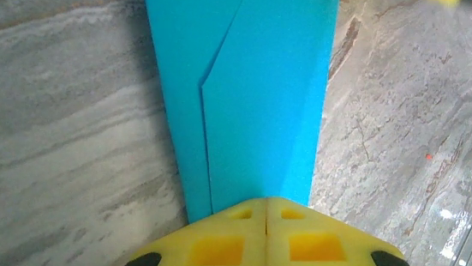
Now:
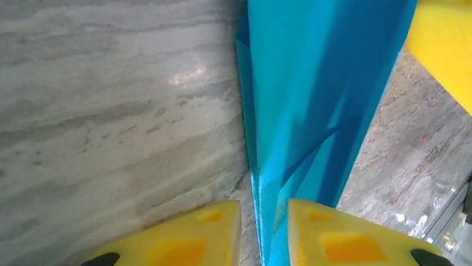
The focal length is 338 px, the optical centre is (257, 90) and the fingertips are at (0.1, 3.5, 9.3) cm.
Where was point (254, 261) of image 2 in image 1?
out of view
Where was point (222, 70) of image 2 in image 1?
[150, 167]
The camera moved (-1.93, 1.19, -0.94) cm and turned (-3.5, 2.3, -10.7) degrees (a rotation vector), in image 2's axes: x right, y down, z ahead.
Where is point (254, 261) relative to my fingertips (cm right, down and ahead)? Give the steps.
In image 1: out of view, so can't triangulate
Estimated depth ~ 11.5 cm
Right of the camera = (x - centre x) * depth / focal length = (254 - 257) * 11.5 / 338 = -0.1 cm
Down from the camera = (y - centre y) * depth / focal length = (261 - 90) * 11.5 / 338 = 5.8 cm
Offset = (right, down, depth) - fingertips = (-0.1, 5.8, 11.5) - (0.1, 3.5, 9.3) = (-0.2, 2.3, 2.2) cm
Between the fingers? no
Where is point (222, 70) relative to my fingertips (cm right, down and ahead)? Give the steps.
In image 1: (150, 167)
Lens distortion: small
Without the rotation = (150, 167) rotated by (3.5, -2.3, 10.7) degrees = (125, 124)
Parallax in x = 125 - 222 = -97 px
Pixels from centre = 125 - 257 = -132 px
Depth = (focal length * move right - pixels from centre * move ahead) / parallax = (338 * (-1.93) - (-132) * (-0.94)) / (-97) = (-652.34 - 124.08) / (-97) = -776.42 / (-97) = 8.0 cm
Right of the camera = (x - centre x) * depth / focal length = (222 - 257) * 8.0 / 338 = -0.8 cm
Down from the camera = (y - centre y) * depth / focal length = (70 - 90) * 8.0 / 338 = -0.5 cm
Offset = (right, down, depth) - fingertips = (-0.8, -0.5, 8.0) - (0.1, 3.5, 9.3) = (-0.9, -4.0, -1.3) cm
Between the fingers? no
